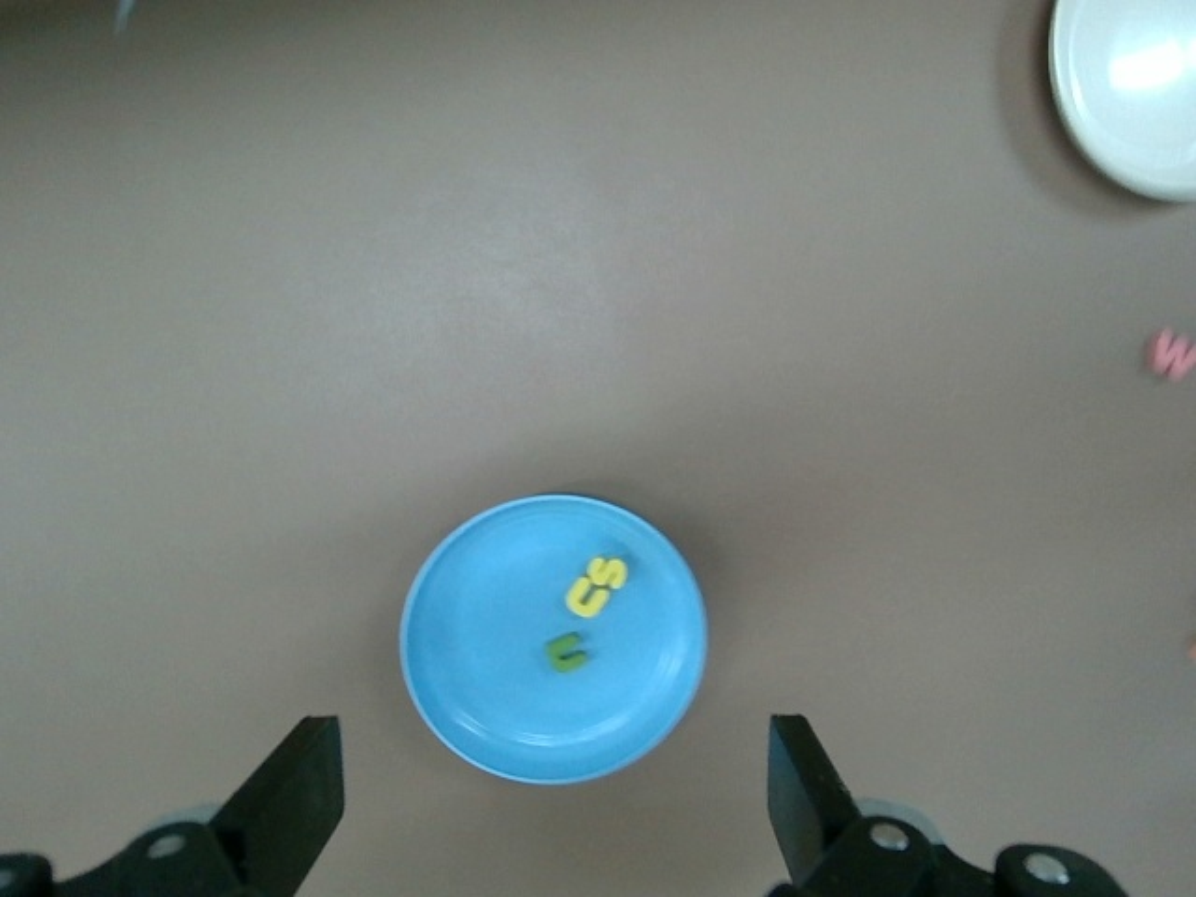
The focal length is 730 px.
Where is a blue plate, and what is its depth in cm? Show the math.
Location: (526, 718)
Edge pixels: (400, 639), (705, 639)
Apparent size = 705 - 400 = 305 px
True size: about 19.9 cm
Distance from the camera = focal length * true size / apparent size = 730 * 19.9 / 305 = 47.6 cm
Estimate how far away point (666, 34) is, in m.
0.452
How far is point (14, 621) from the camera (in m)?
0.459
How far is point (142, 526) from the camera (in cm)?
45.9
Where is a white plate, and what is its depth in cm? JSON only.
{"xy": [1124, 55], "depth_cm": 47.8}
